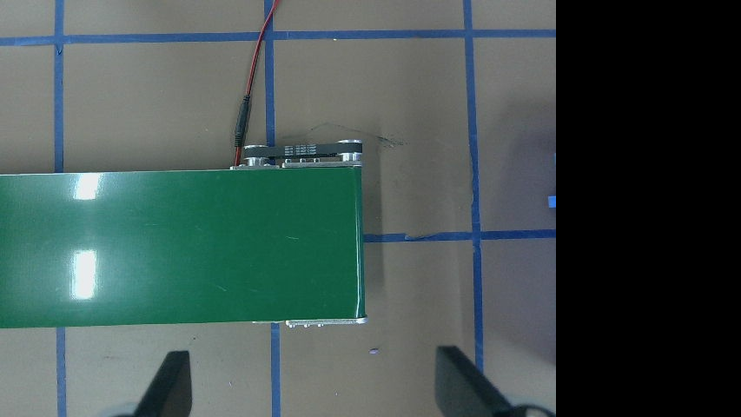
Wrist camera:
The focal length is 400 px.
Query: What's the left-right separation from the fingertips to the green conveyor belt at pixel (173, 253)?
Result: 11.8cm to the left
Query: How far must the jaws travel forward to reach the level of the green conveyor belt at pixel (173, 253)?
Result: approx. 23.8cm
